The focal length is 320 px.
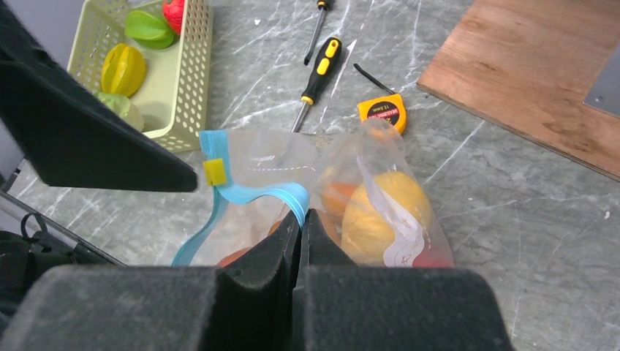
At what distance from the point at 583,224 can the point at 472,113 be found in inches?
6.49

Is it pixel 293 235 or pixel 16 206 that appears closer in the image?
pixel 293 235

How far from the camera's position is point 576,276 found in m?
0.314

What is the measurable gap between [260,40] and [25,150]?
0.428 m

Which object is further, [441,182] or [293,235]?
[441,182]

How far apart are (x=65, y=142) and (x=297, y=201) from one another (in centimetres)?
11.0

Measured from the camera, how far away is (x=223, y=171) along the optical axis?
6.86 inches

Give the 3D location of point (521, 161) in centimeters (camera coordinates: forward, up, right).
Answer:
(35.9, 1.5, 23.5)

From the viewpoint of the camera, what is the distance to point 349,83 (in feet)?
1.468

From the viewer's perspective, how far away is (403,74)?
1.412 feet

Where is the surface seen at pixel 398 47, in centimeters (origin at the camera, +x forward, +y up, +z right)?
(44.6, 17.8, 11.6)

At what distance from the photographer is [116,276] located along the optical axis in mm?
33

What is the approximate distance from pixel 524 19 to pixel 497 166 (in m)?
0.197

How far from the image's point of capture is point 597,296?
0.999 feet

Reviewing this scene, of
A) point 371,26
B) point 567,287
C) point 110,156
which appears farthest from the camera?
point 371,26

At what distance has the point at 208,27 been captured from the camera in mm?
513

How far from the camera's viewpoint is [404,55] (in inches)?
17.28
